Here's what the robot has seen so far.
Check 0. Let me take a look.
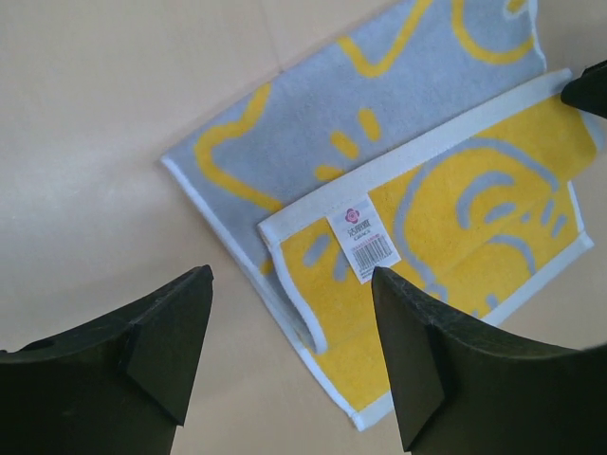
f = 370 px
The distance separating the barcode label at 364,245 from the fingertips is 94 mm.
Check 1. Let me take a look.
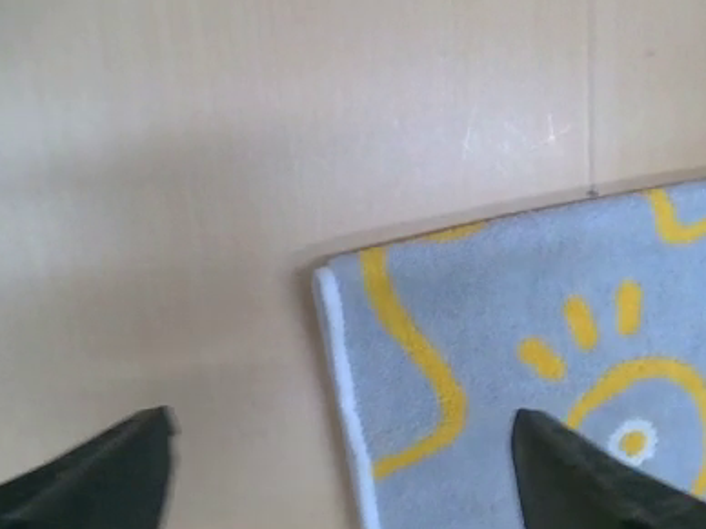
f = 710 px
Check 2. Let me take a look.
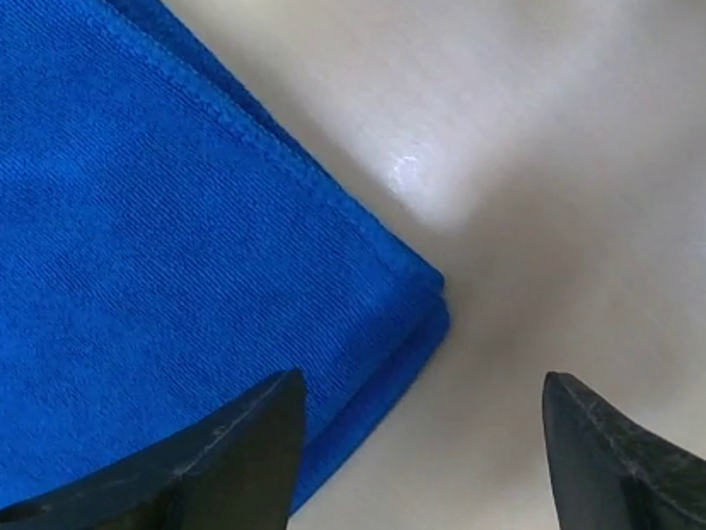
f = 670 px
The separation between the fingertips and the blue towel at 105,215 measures 100 mm.
